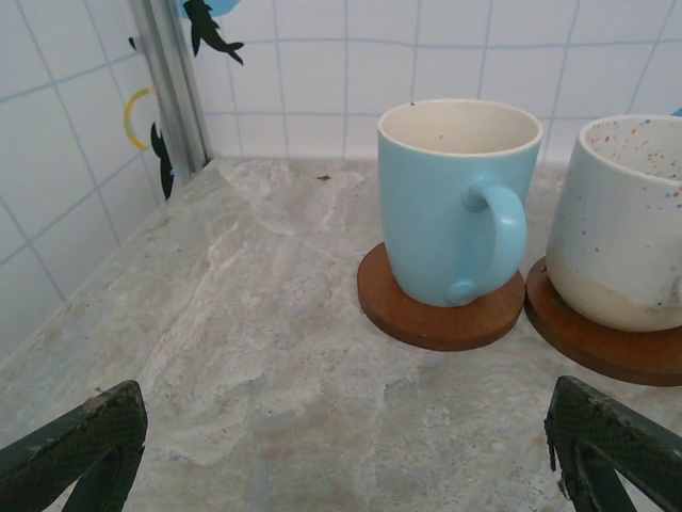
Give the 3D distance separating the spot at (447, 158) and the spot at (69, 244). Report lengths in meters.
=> approx. 0.329 meters
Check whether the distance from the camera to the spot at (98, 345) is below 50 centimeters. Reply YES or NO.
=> YES
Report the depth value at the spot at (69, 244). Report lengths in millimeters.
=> approx. 356 millimeters
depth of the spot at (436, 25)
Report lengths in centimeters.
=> approx. 41.1 centimeters
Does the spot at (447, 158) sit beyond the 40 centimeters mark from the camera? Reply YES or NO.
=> NO
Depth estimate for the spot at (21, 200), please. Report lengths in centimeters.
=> approx. 31.0 centimeters
